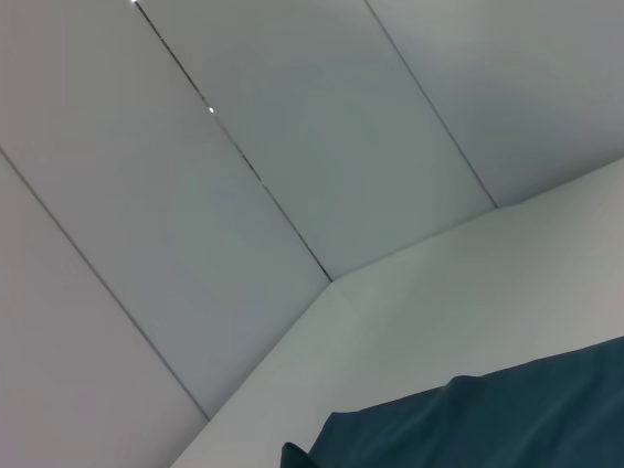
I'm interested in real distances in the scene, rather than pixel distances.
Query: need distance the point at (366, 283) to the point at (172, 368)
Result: Around 36.2 centimetres.
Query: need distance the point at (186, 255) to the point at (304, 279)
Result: Around 26.5 centimetres.
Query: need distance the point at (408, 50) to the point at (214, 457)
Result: Around 66.0 centimetres.
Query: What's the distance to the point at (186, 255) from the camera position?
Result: Roughly 112.2 centimetres.
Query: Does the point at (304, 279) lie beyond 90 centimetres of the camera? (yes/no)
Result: Yes
